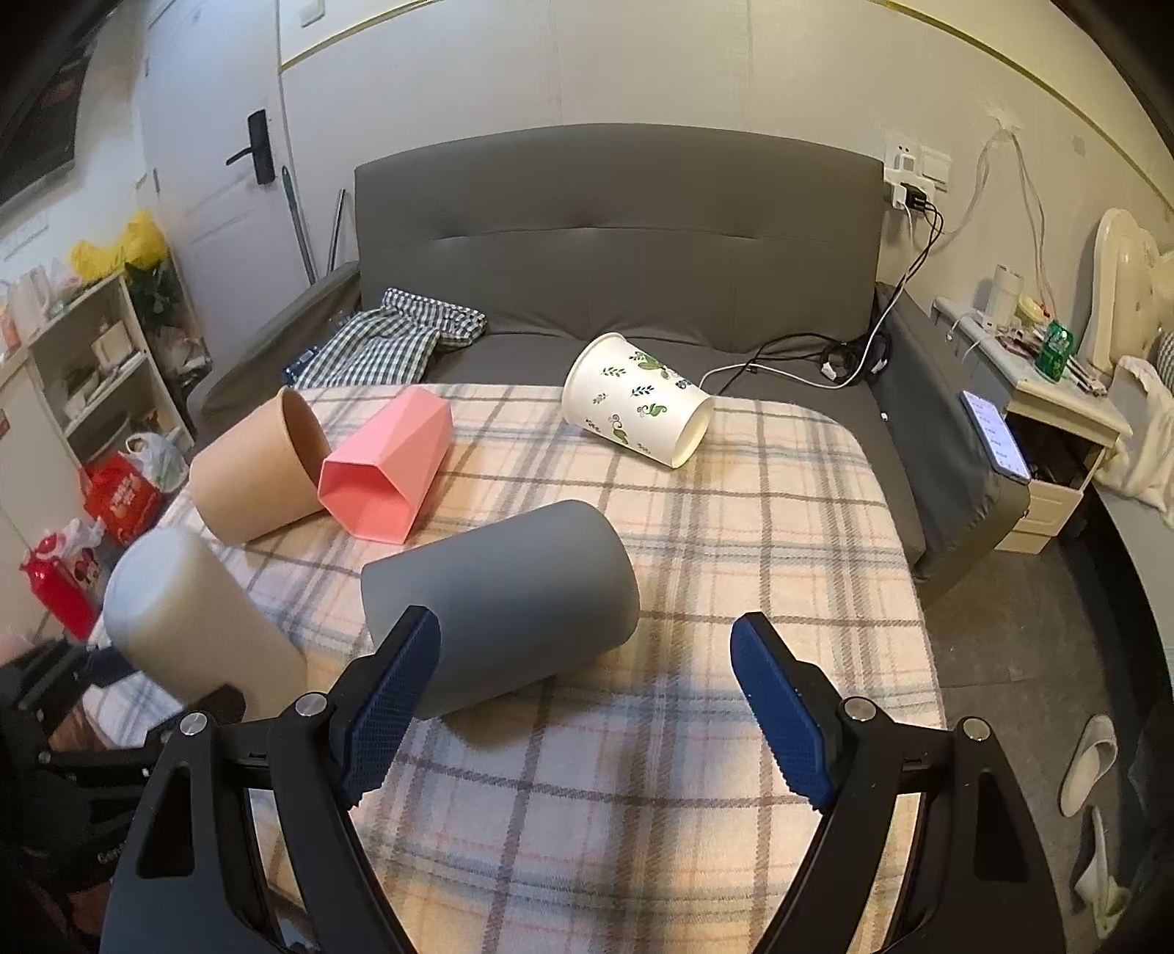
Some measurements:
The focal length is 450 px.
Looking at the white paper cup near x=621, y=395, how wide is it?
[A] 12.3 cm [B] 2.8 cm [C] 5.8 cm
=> [C] 5.8 cm
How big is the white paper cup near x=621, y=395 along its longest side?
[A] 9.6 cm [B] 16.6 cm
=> [A] 9.6 cm
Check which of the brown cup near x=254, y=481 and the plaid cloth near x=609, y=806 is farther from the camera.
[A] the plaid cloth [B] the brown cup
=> [B] the brown cup
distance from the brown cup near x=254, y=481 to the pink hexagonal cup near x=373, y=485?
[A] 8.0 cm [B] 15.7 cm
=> [A] 8.0 cm
